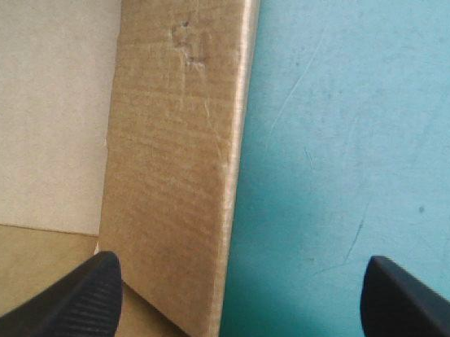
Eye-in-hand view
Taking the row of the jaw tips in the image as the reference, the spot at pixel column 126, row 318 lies below it.
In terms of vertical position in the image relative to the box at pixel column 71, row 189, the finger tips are further down.
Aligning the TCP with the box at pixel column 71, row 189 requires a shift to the left.
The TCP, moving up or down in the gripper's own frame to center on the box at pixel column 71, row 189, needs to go 2.2 centimeters down.
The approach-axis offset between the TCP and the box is 12.5 centimeters.
